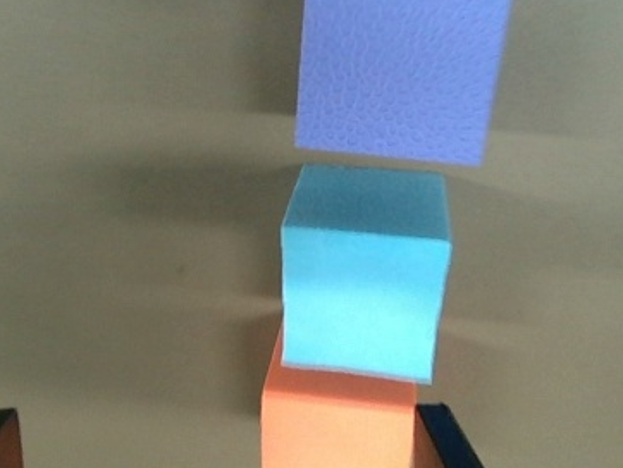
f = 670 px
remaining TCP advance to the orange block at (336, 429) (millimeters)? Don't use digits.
One hundred one millimetres
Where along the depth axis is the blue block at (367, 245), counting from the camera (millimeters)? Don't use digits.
Two hundred thirty-four millimetres
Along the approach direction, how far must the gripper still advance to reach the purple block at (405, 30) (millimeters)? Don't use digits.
Forty-seven millimetres
